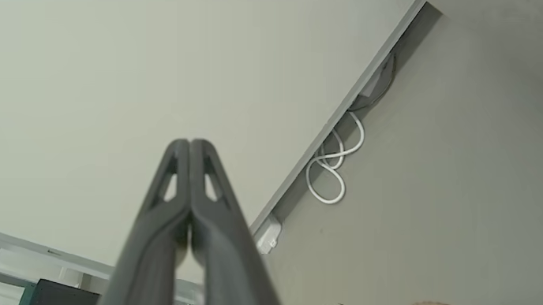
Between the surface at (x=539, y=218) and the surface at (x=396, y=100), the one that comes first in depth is the surface at (x=539, y=218).
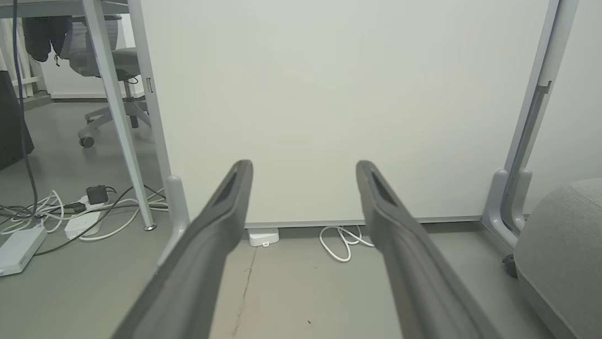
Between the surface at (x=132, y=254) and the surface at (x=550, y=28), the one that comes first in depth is the surface at (x=550, y=28).
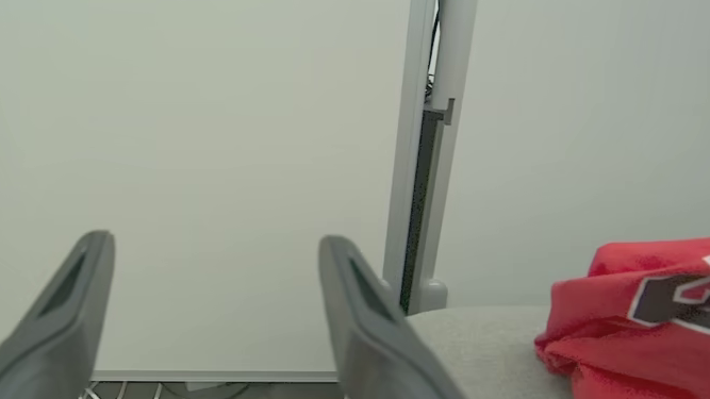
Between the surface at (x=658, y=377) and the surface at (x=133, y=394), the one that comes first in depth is the surface at (x=658, y=377).
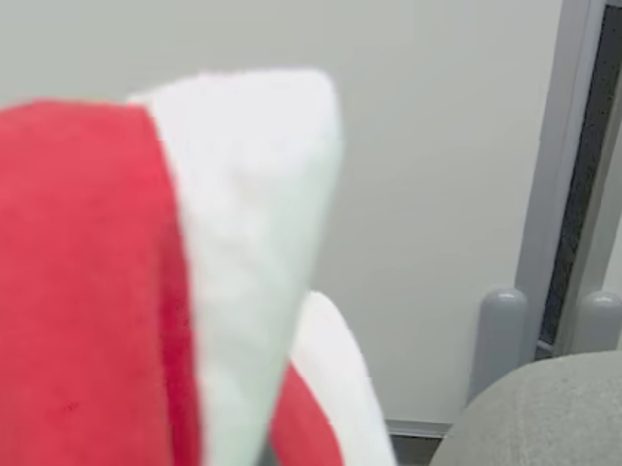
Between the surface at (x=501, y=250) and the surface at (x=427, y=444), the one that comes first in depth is the surface at (x=501, y=250).
